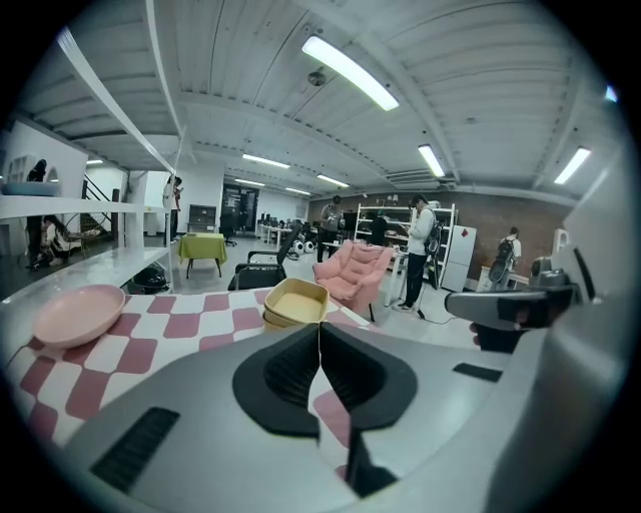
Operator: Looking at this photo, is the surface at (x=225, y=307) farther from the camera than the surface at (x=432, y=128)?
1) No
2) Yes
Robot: 1)
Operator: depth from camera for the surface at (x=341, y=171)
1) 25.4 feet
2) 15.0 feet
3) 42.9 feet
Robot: 2)
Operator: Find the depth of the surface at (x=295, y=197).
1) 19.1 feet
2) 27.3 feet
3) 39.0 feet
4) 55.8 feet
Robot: 1)
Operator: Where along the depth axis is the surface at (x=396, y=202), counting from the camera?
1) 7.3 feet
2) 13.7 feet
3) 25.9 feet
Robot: 2)
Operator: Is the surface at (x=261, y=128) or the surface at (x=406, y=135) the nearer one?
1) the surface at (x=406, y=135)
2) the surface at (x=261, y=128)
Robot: 1)
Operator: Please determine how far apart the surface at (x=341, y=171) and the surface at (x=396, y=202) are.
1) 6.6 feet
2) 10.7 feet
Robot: 1)
